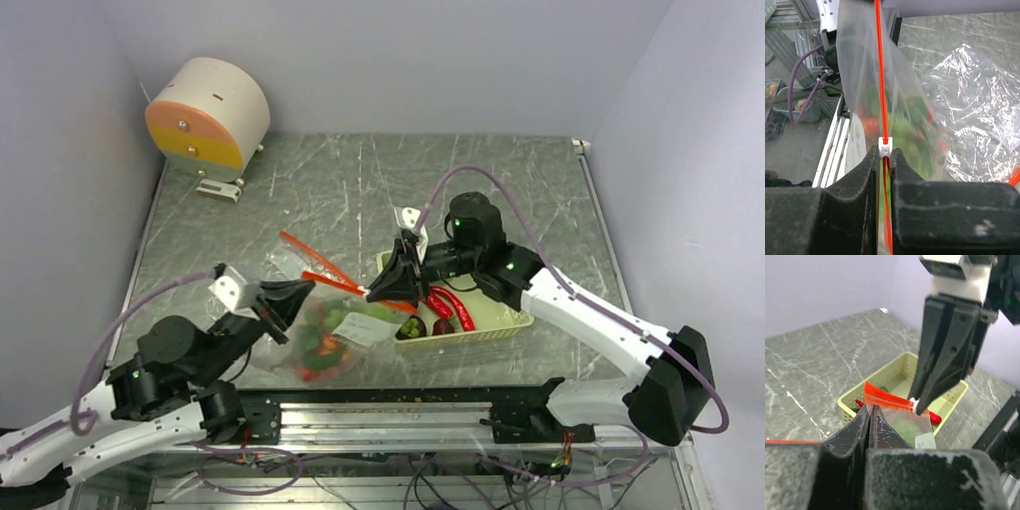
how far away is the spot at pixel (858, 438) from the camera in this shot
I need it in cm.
About 8.6 cm.
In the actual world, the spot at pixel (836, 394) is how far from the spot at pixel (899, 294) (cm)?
Just about 63.3 cm.
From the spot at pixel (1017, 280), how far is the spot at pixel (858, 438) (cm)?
Just about 28.6 cm.
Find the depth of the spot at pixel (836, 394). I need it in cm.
It's about 56.7 cm away.
